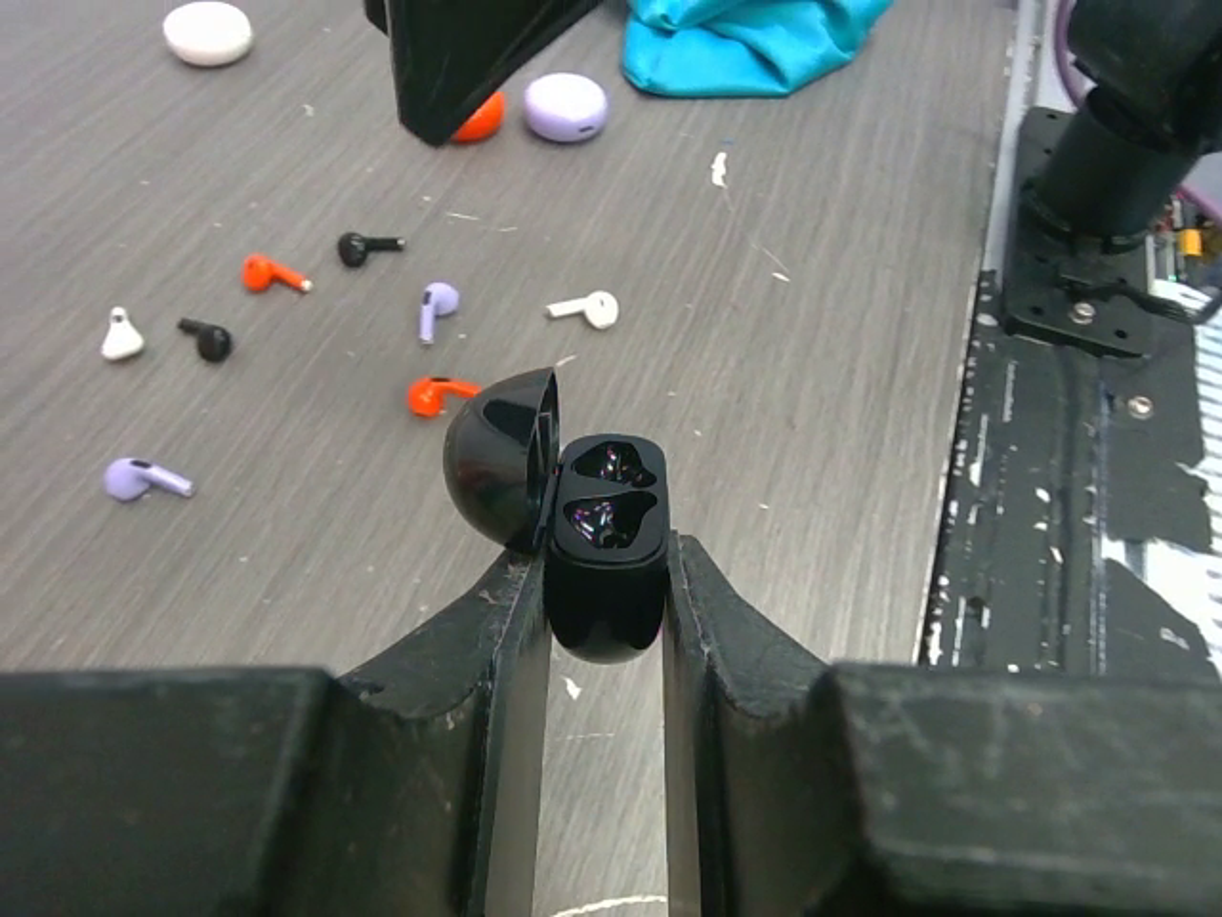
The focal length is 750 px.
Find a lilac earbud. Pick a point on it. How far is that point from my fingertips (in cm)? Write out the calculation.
Where the fingertips would meet: at (599, 547), depth ≈ 14.9 cm
Lilac earbud: at (128, 476), depth ≈ 29.0 cm
Forward = object depth - fingertip depth = 29.0 - 14.9 = 14.1 cm
Right of the fingertips ≈ -18.7 cm
Down from the fingertips ≈ -1.1 cm
Total distance = √(forward² + right² + down²) = √(14.1² + (-18.7)² + (-1.1)²) = 23.4 cm
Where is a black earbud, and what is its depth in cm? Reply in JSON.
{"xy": [214, 342], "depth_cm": 33.2}
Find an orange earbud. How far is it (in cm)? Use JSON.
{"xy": [260, 272], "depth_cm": 35.6}
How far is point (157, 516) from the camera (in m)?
0.293
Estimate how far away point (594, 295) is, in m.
0.354
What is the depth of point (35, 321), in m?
0.344
